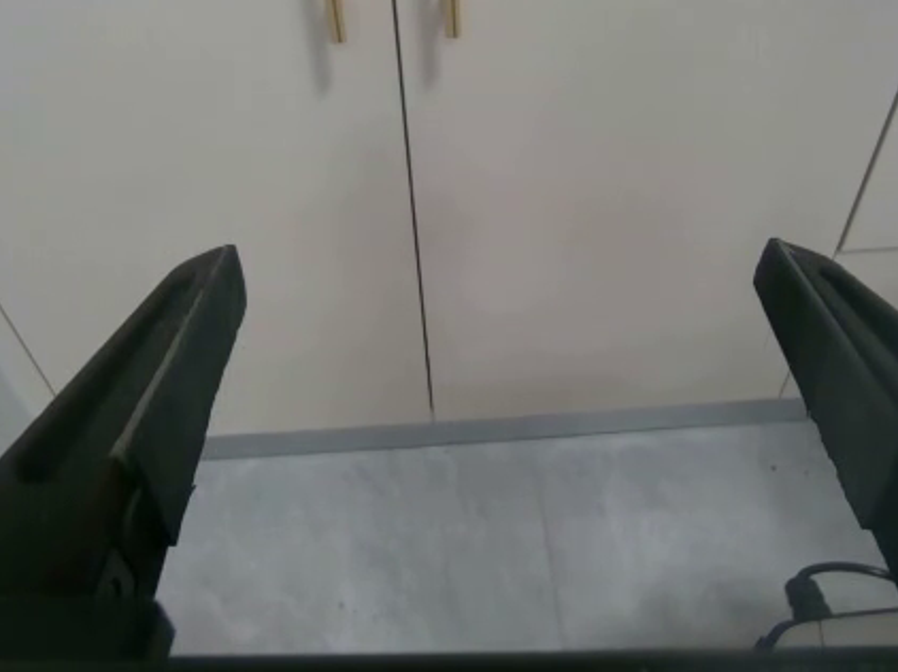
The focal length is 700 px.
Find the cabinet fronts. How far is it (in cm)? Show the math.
Location: (626, 162)
Edges: (413, 161), (867, 161)
Span in the image = 867 - 413 = 454 px
Real span ≈ 40.6 cm
Distance = focal length × real span / span in the image = 700 × 40.6 / 454 = 62.6 cm
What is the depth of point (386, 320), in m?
0.710
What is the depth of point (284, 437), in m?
0.888
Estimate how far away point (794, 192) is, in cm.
63.5
